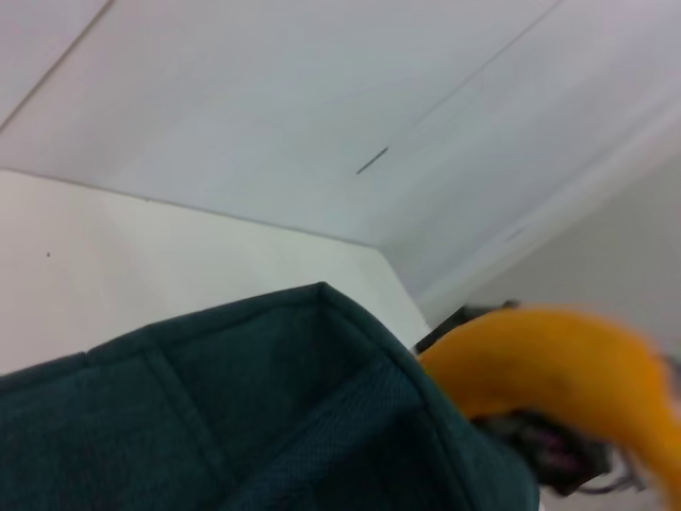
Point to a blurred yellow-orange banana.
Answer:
(559,363)

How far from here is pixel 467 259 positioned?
4.035 feet

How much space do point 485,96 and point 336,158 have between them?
174 mm

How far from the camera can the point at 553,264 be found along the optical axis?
141.1 cm

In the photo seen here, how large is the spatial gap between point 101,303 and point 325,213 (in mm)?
355

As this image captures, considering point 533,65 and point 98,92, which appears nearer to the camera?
point 98,92

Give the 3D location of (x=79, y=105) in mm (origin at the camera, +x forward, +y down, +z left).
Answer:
(408, -95, 158)

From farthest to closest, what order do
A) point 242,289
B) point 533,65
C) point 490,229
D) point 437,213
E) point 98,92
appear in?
point 490,229 → point 437,213 → point 533,65 → point 242,289 → point 98,92

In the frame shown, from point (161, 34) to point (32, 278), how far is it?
16.4 cm

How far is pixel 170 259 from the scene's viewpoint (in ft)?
1.688

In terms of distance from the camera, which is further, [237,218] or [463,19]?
[237,218]

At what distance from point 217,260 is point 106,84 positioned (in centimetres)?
20.2

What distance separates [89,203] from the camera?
0.474 metres

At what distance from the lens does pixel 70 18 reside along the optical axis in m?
0.350

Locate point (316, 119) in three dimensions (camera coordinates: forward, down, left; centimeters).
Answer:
(55.4, -11.8, 1.5)

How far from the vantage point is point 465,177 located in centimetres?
85.8

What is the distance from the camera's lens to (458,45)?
56.0 cm

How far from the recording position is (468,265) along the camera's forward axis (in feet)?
4.207
